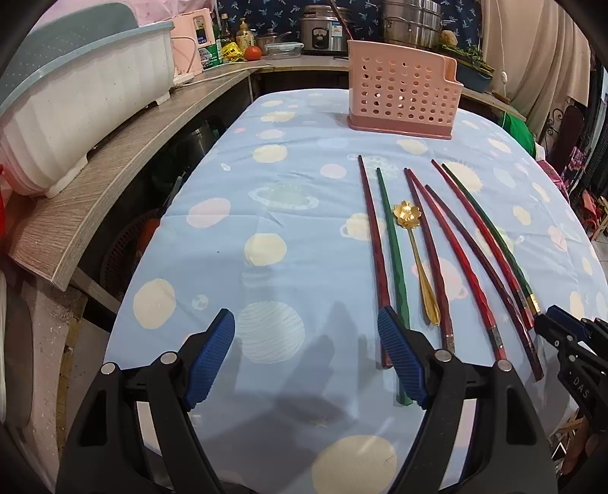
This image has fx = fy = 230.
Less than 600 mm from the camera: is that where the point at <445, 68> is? yep
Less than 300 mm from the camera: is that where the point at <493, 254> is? yep
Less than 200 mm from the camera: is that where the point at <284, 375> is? yep
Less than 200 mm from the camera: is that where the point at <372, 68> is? nope
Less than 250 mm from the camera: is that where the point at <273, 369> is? yep
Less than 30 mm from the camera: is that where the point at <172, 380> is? nope
